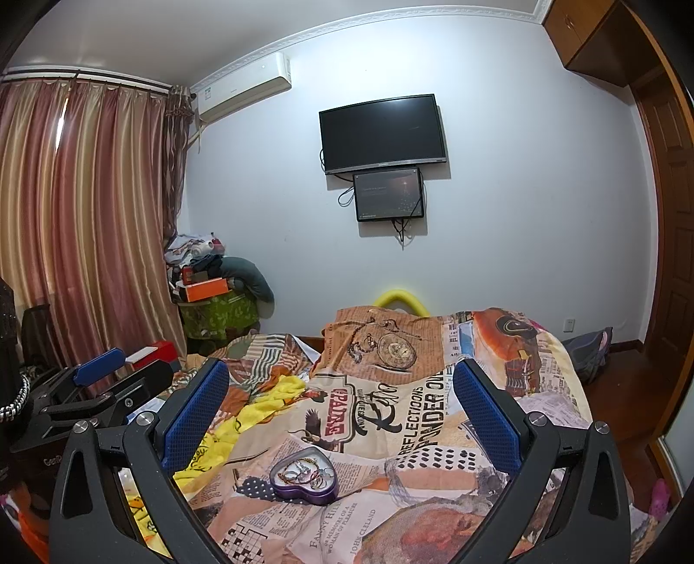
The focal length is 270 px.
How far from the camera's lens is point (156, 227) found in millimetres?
1639

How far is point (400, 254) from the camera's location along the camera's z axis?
1.575 meters

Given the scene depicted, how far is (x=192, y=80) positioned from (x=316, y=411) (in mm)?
2624

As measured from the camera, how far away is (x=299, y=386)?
0.732 m

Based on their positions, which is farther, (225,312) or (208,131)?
(208,131)

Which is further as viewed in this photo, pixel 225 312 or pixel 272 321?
pixel 272 321

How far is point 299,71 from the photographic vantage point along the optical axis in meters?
1.456

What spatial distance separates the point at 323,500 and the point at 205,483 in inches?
10.02

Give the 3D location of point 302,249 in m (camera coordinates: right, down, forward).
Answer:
(-0.243, -0.254, 1.780)

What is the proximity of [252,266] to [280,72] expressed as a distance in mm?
1395

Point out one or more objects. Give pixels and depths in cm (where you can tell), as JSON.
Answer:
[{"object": "yellow blanket", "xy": [269, 403], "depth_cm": 61.4}, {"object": "curtain", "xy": [87, 239]}]

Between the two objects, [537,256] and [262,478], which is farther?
[537,256]

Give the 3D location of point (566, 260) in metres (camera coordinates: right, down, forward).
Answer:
(1.412, -0.167, 1.209)

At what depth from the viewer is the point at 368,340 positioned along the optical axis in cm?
80.5

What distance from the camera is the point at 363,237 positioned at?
1624 millimetres

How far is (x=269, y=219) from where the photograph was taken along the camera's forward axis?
180.6cm

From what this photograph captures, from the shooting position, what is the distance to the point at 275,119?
161.2 cm

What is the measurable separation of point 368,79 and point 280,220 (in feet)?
3.764
